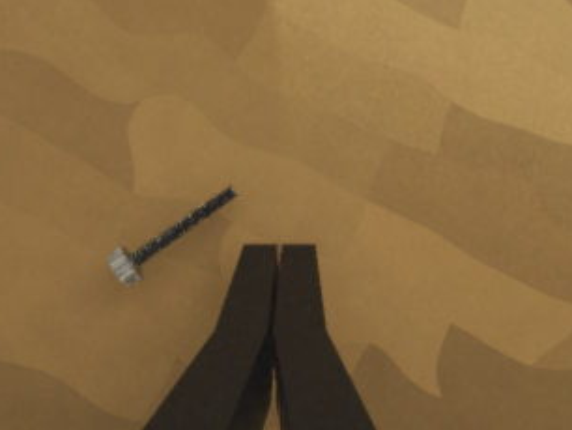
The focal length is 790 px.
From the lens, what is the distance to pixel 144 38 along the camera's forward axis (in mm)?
150

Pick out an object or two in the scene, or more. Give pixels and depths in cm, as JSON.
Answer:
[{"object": "bolt", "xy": [163, 240], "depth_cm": 14.6}]

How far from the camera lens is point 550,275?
0.151m

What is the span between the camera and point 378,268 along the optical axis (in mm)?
151

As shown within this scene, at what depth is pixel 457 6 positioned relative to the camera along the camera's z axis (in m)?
0.150

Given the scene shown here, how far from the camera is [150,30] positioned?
150mm
